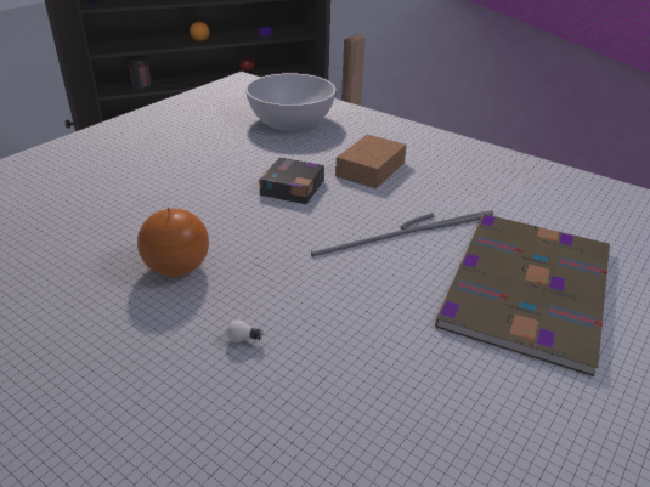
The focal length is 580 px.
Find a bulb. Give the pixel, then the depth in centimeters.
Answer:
(242, 332), 59.5 centimeters

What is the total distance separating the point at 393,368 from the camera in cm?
58.3

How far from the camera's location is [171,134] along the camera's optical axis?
3.369 feet

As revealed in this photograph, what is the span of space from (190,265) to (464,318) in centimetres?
31.2

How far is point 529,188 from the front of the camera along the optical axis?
2.935 ft

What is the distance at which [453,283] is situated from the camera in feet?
2.222

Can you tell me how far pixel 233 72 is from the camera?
8.071ft

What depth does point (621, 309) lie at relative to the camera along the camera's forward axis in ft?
2.189

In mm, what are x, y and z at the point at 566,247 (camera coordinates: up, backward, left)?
(-5, -745, -307)

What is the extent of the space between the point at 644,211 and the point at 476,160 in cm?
25.9

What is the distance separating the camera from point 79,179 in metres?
0.886

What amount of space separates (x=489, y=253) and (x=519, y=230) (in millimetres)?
76

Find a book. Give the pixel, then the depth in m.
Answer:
(531, 293), 0.666 m

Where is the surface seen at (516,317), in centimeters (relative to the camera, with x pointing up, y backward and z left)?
(-8.0, -63.1, -20.7)

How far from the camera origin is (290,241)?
763 mm
